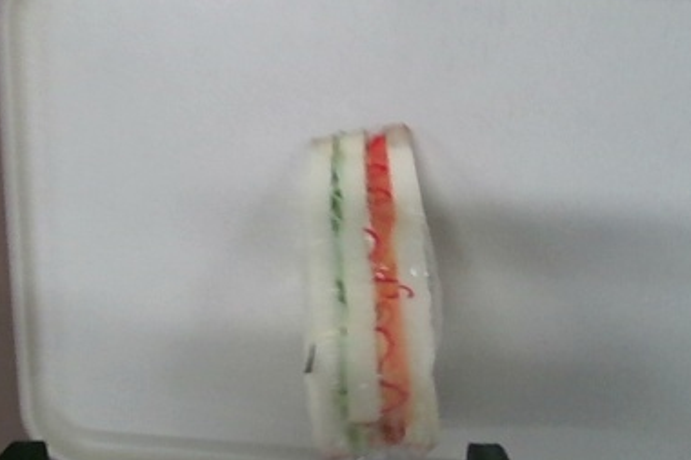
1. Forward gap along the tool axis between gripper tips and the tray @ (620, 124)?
17.5 cm
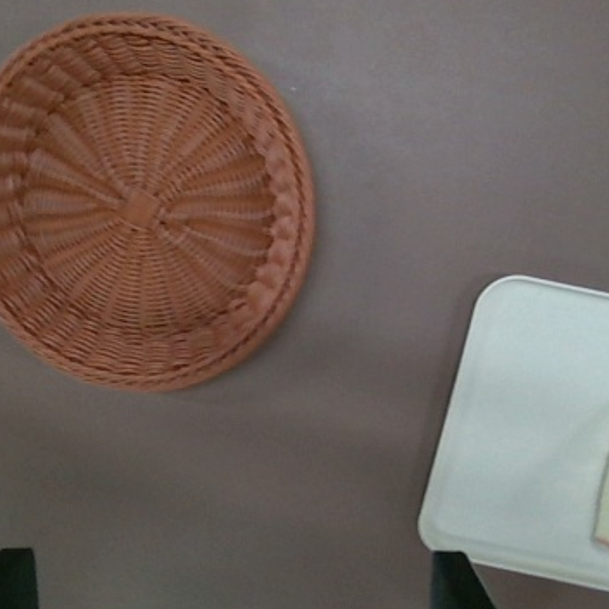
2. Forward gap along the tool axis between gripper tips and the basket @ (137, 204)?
42.3 cm
